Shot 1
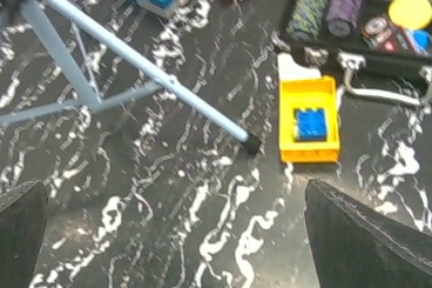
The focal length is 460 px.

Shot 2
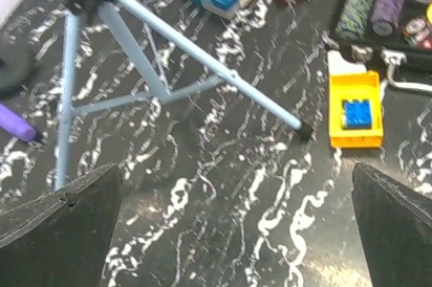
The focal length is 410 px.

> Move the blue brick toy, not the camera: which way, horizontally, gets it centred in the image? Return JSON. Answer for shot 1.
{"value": "left"}
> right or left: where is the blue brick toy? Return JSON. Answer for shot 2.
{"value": "right"}
